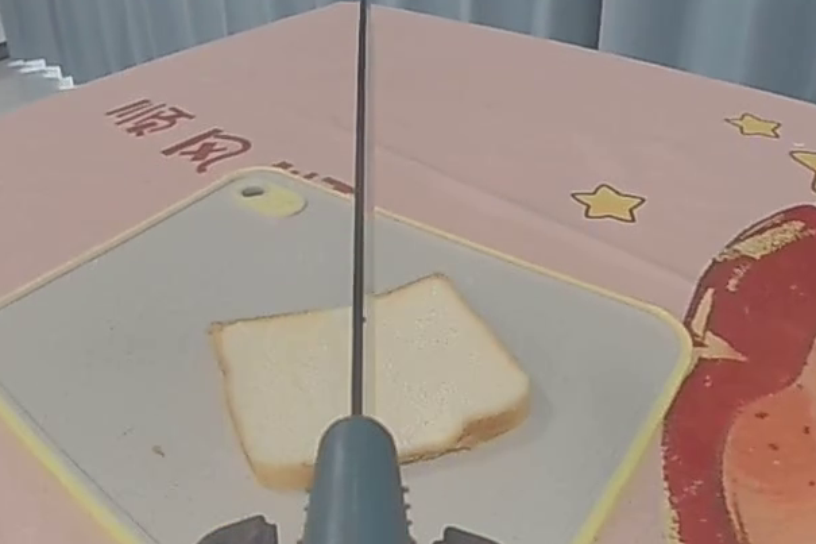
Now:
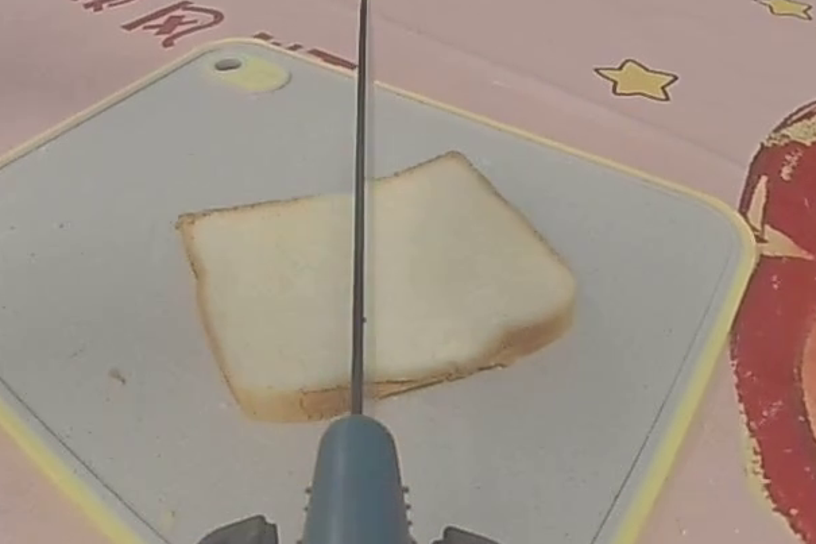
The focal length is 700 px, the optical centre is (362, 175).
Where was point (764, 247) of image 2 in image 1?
[702, 351]
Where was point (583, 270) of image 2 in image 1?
[539, 373]
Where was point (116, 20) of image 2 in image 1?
[156, 145]
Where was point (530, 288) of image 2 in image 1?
[493, 387]
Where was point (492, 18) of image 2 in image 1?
[485, 147]
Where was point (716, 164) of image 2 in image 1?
[669, 278]
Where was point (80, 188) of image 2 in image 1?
[126, 297]
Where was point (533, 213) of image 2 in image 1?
[503, 324]
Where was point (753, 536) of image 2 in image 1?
out of view
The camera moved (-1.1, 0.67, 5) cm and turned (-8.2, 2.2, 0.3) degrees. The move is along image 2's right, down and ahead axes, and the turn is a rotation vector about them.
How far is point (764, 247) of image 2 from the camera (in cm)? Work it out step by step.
In image 1: (702, 351)
Lens distortion: too large to triangulate
Depth ≈ 21.2 cm
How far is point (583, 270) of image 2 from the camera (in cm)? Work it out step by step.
In image 1: (539, 373)
Lens distortion: small
With the camera's turn undone = (539, 373) rotated by (8.2, -2.2, -0.3) degrees = (507, 266)
Parallax in x = 507 - 583 = -76 px
Pixels from centre = 507 - 362 = 145 px
Depth = (focal length · move right - pixels from centre · move ahead) / parallax = (700 · (-1.1) - 145 · 5) / (-76) = (-770 - 725) / (-76) = -1495 / (-76) = 19.7 cm
